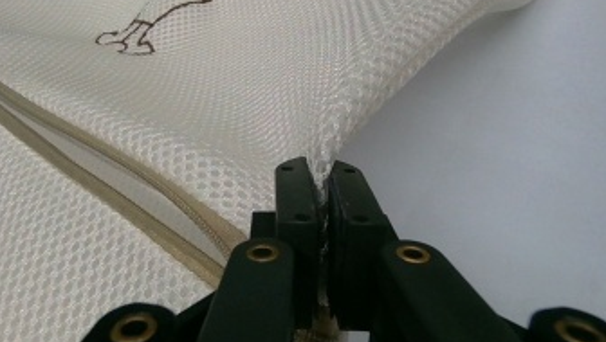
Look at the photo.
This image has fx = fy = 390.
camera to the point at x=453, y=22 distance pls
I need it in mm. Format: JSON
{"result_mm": 165}
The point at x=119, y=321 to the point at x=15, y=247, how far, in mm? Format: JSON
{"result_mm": 97}
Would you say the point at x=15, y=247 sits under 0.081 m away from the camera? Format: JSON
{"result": false}
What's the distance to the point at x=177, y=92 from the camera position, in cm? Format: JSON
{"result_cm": 19}
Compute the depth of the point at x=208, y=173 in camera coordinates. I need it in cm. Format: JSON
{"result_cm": 13}
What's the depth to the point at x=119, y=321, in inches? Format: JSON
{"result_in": 2}
